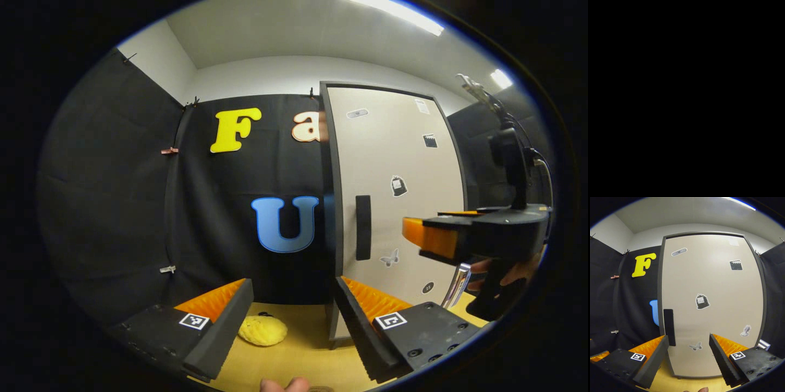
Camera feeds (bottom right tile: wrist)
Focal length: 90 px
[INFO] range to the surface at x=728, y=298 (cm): 23.0
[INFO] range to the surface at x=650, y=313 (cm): 70.5
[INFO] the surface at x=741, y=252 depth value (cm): 22.9
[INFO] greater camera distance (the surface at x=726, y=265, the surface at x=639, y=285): surface at x=639, y=285
